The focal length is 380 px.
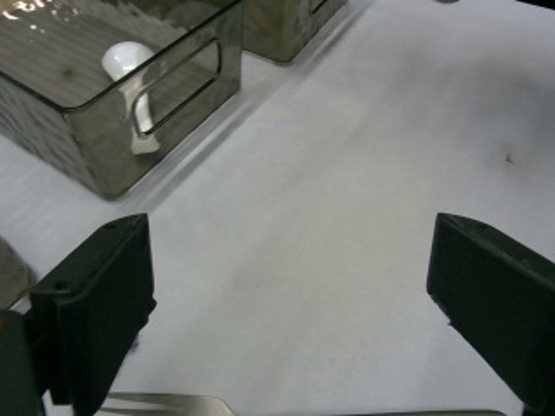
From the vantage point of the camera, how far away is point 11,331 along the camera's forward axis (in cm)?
5.8

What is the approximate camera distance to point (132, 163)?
0.763 feet

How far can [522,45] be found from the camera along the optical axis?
0.386m

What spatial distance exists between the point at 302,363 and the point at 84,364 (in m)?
0.144

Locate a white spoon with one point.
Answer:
(127,66)

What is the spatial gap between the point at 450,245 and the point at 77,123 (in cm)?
17.6

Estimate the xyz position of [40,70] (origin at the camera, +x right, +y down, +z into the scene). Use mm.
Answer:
(-198, -116, 305)

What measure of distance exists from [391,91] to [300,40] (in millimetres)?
91

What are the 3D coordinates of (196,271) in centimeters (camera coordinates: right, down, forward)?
(-4.7, 3.6, 21.5)

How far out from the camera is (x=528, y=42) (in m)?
0.392

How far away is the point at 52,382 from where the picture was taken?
0.066 m

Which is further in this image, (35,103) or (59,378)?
(35,103)

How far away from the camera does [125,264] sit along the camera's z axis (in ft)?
0.264

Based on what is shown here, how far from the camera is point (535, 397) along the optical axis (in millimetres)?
71

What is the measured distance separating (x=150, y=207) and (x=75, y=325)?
183mm

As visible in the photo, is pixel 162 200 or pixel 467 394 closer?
pixel 467 394

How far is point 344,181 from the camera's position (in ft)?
0.865

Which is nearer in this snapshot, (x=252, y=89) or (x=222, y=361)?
(x=222, y=361)
